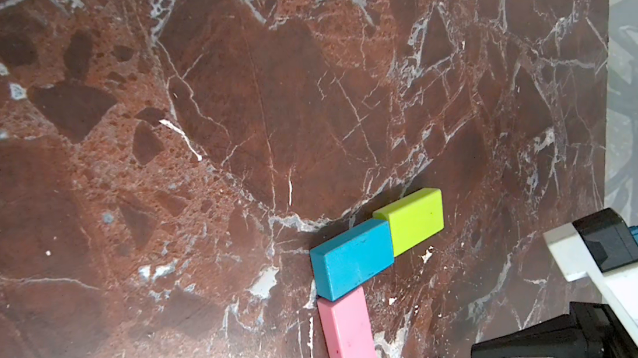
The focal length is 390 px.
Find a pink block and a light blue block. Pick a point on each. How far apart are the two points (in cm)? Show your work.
Pink block: pixel (344, 316), depth: about 24.7 cm
Light blue block: pixel (351, 258), depth: about 24.8 cm
Gap across the image: about 3.5 cm
Depth gap = 24.8 - 24.7 = 0.1 cm
Distance = sqrt(gap across the image^2 + depth gap^2) = sqrt(3.5^2 + 0.1^2) = 3.5 cm
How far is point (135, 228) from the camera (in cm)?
18.5
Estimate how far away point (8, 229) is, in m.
0.157
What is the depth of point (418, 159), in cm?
30.3
